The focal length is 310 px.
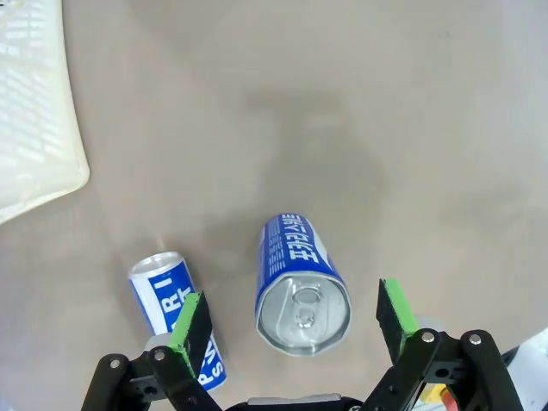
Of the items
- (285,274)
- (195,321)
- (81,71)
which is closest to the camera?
(195,321)

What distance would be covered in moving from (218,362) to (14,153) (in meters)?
0.25

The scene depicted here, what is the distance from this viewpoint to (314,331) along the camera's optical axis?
0.15 metres

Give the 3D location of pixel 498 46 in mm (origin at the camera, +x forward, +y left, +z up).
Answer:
(251, -251, 180)

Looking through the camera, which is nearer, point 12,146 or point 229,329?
point 12,146

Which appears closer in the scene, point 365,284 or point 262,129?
point 262,129

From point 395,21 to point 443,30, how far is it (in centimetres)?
5.5

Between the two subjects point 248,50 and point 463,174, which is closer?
point 248,50

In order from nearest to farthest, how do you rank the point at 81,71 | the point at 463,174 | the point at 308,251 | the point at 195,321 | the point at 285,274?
the point at 195,321, the point at 285,274, the point at 308,251, the point at 81,71, the point at 463,174

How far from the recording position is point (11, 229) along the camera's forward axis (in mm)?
270

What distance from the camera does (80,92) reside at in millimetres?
249

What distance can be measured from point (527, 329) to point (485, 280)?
0.15 meters

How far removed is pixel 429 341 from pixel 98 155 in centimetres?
29.4

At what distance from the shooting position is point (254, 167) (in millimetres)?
269

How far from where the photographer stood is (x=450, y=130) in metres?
0.27

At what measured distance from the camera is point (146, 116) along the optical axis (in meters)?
0.26

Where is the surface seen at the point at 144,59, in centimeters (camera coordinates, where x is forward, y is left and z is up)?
(24.7, 11.8, 13.3)

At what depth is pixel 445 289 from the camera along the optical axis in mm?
298

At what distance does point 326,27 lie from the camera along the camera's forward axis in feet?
0.81

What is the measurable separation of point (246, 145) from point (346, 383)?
0.935 ft

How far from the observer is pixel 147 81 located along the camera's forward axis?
0.25 meters

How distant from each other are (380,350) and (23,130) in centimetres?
40.1

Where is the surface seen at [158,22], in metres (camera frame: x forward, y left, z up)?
(0.241, 0.106, 0.169)
